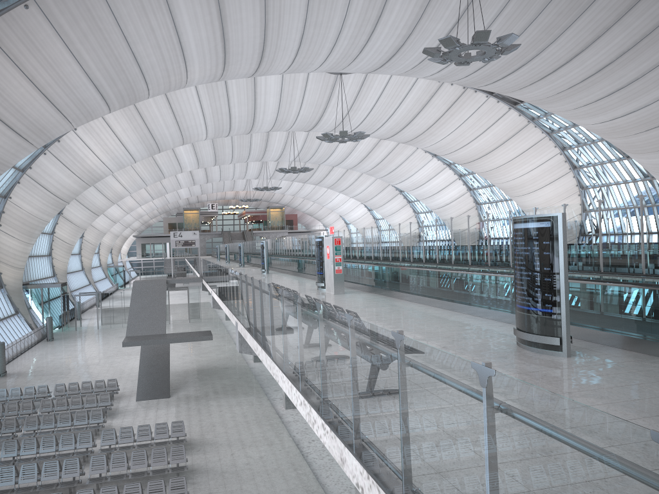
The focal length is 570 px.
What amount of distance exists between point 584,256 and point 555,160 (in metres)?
43.4

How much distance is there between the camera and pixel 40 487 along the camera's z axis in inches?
596

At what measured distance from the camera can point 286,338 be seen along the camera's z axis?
6.87 meters

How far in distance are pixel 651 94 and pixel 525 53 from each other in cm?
836

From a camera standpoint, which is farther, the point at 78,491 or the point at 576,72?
the point at 576,72

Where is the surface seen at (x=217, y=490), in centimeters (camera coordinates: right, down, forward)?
(-303, 660, 1547)

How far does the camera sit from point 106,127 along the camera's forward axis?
40561 millimetres

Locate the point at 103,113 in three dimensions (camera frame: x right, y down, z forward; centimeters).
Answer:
(-1178, -698, 2982)

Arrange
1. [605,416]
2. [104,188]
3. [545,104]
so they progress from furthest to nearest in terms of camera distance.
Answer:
[104,188] > [545,104] > [605,416]

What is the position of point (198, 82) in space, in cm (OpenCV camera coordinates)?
(-720, -908, 3140)

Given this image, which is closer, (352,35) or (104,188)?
(352,35)

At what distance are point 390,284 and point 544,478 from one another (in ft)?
48.0

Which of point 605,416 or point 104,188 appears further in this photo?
point 104,188

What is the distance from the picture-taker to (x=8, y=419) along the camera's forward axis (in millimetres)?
19987

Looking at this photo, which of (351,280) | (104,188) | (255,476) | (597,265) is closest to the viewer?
(597,265)

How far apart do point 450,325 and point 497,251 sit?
12.8ft

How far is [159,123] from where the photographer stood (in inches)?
1682

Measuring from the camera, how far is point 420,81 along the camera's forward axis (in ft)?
146

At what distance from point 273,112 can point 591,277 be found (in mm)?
38570

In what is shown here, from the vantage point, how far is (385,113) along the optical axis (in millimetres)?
47856

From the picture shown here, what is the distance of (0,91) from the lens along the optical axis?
23.6m

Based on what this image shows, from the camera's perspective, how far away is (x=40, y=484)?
16361 mm

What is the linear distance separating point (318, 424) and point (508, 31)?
29.2 meters
